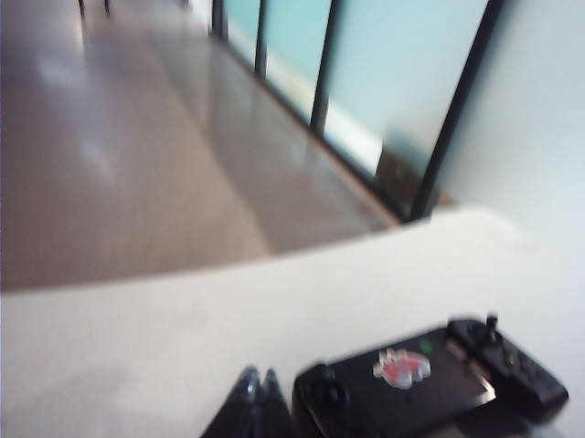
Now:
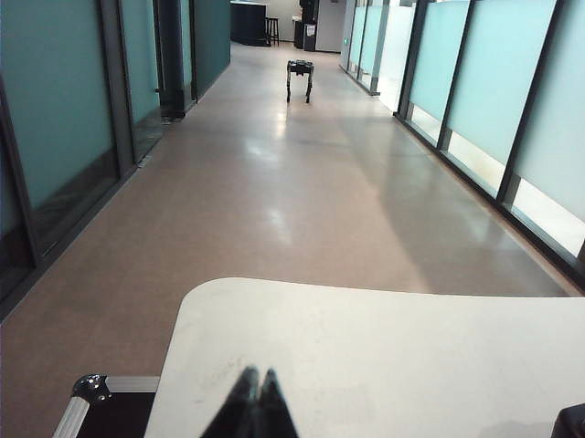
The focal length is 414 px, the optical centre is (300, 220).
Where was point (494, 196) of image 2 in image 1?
[308, 120]
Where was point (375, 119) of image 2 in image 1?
[190, 35]
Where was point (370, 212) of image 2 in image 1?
[193, 146]
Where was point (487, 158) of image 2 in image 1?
[301, 83]
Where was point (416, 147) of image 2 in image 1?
[234, 69]
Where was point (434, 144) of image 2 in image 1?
[252, 66]
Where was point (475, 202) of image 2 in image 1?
[293, 127]
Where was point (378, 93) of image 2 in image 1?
[190, 3]
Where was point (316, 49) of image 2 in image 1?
out of view
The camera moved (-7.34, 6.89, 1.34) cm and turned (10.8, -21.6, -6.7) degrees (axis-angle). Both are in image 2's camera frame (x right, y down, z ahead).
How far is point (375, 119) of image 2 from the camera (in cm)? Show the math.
In image 1: (190, 35)
Lens distortion: small
Corrected for the turn = (190, 35) rotated by (-10.8, 21.6, 6.7) degrees = (367, 124)
Shift in x = 367 - 375 = -8 px, too small to triangulate
Depth by eye ≈ 452.8 cm
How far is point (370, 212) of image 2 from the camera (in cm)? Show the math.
In image 1: (193, 146)
Lens distortion: small
Corrected for the turn = (193, 146) rotated by (-10.8, 21.6, 6.7) degrees = (357, 224)
Shift in x = 357 - 370 = -13 px
Pixels from centre = 357 - 300 = 57 px
Depth = (focal length · move right - pixels from centre · move ahead) / shift = (414 · (-7.34) - 57 · 1.34) / (-13) = (-3038.76 - 76.38) / (-13) = -3115.14 / (-13) = 239.6 cm
